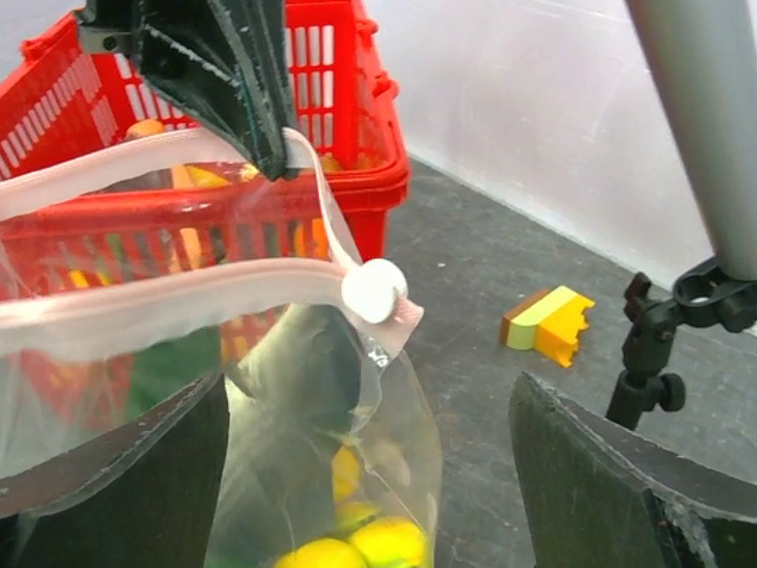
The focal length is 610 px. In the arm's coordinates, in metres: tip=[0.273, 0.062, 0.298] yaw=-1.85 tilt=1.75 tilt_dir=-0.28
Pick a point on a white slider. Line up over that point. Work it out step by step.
White slider: pixel (374, 288)
Going straight down, the gripper lands: below the picture
Error right in the picture ≈ 0.001 m
Error up in the picture ≈ 0.027 m
Picture right, in the arm's axes = (cos(yaw), sin(yaw)) = (cos(-1.85), sin(-1.85)) = (-0.276, -0.961)
Picture up, in the arm's axes = (-sin(yaw), cos(yaw)) = (0.961, -0.276)
Move = error right × picture right + error up × picture up = 0.001 × (-0.276, -0.961) + 0.027 × (0.961, -0.276) = (0.026, -0.008) m
New position = tip + move = (0.273, 0.062) + (0.026, -0.008) = (0.299, 0.054) m
Length of the move = √(0.026² + (-0.008)²) = 0.027 m
Lined up to begin with (within 0.02 m)? 0.027 ≥ 0.02, so no
